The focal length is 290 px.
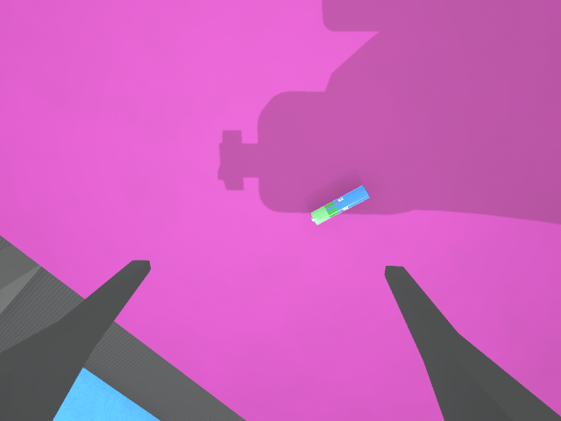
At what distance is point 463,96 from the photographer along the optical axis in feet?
0.63

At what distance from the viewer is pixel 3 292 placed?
1.10 metres

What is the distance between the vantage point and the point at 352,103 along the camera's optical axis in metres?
0.20

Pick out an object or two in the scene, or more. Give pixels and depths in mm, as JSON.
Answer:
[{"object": "battery", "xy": [339, 204], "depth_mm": 213}]

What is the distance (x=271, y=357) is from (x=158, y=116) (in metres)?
0.24

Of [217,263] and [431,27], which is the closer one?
[431,27]

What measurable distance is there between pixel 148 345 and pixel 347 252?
0.702 feet

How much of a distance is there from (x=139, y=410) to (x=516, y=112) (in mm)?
1942

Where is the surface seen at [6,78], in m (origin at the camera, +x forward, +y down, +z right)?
(0.204, -0.093, -0.193)

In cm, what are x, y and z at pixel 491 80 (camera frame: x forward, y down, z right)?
(18.9, -8.5, 13.7)

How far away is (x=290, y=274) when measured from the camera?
0.813 feet

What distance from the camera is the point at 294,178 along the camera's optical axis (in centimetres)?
21.9

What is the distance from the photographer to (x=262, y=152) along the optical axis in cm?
21.3

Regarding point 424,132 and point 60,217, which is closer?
point 424,132

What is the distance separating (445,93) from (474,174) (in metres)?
0.06

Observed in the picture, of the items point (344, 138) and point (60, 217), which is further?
point (60, 217)

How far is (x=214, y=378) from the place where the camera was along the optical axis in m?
0.30

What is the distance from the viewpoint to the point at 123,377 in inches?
57.67
